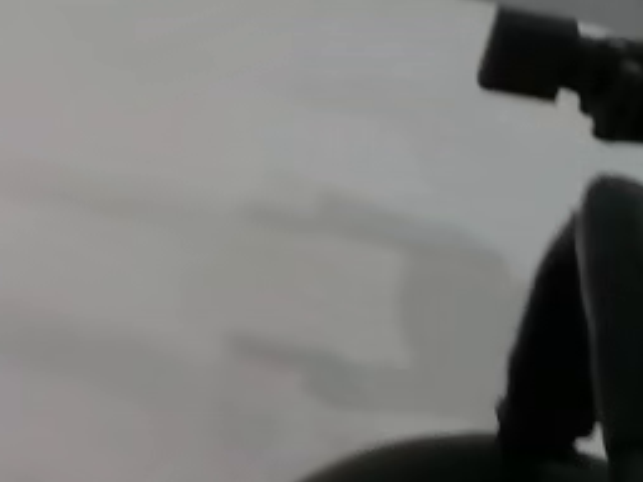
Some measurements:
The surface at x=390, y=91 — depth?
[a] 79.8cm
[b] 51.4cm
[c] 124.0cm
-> b
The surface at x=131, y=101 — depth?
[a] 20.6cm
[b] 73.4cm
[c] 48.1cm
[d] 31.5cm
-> c
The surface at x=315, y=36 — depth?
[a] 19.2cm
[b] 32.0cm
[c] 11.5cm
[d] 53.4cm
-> d
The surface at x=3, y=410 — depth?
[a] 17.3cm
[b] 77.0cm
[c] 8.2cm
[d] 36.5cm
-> d
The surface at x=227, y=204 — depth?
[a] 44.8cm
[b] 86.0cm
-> a
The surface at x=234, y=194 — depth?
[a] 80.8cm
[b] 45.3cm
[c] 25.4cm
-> b
